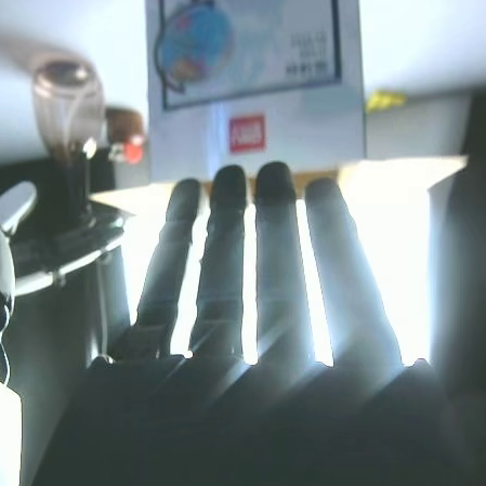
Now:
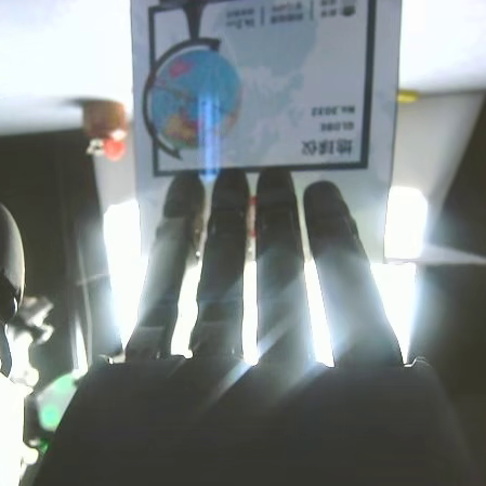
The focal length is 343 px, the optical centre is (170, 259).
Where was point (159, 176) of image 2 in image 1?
[168, 111]
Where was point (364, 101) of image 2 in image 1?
[333, 27]
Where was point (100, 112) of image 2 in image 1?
[121, 120]
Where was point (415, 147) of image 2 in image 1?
[412, 148]
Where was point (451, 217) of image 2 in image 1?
[456, 215]
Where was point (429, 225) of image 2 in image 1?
[436, 222]
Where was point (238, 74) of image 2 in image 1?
[230, 23]
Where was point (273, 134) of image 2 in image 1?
[261, 64]
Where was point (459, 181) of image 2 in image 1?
[460, 177]
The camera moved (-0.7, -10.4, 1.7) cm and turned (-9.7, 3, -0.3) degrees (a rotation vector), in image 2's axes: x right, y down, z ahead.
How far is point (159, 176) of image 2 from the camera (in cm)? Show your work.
In image 1: (168, 111)
Lens distortion: small
With the camera's turn undone = (168, 111) rotated by (9.7, -3, 0.3) degrees = (150, 36)
Shift in y = 36 − 176 = -140 px
Pixels from centre = 36 − 259 = -223 px
Depth = (focal length × move down − pixels from centre × move ahead) ÷ shift = (343 × (-10.4) − (-223) × 1.7) ÷ (-140) = (-3567.2 − (-379.1)) ÷ (-140) = -3188.1 ÷ (-140) = 22.8 cm
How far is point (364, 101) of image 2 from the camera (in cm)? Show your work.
In image 1: (333, 27)
Lens distortion: too large to triangulate
Depth by eye ≈ 18.5 cm
